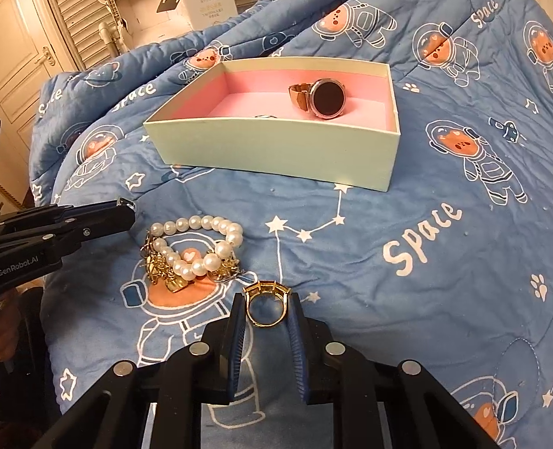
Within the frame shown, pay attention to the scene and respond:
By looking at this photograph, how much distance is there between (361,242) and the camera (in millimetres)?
144

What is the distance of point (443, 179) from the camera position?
16.3 cm

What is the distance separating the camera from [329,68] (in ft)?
0.768

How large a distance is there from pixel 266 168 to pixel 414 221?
0.112 m

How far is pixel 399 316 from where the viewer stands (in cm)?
11.3

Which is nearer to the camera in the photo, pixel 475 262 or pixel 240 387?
pixel 240 387

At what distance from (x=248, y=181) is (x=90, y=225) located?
0.117 m

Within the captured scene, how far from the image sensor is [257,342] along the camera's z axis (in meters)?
0.116

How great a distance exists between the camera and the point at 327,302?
0.411 ft

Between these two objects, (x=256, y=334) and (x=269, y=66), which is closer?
(x=256, y=334)

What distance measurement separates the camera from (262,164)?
18.4cm

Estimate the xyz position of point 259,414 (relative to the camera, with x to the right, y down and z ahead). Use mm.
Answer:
(-7, 86, 92)

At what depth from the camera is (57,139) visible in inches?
9.99

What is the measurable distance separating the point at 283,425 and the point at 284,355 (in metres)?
0.036

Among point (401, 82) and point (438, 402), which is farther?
point (401, 82)

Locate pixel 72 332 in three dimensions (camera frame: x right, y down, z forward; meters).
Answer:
(-0.139, 0.072, 0.119)

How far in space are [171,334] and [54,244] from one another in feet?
0.267

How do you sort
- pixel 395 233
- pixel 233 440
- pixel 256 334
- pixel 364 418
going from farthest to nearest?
pixel 395 233 > pixel 256 334 > pixel 233 440 > pixel 364 418

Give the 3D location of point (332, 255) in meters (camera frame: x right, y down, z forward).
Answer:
(0.032, 0.018, 0.142)

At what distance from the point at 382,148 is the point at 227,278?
0.391 feet

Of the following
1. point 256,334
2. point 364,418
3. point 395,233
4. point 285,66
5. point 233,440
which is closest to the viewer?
point 364,418

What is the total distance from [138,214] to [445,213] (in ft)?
0.755

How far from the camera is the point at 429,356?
0.319 ft
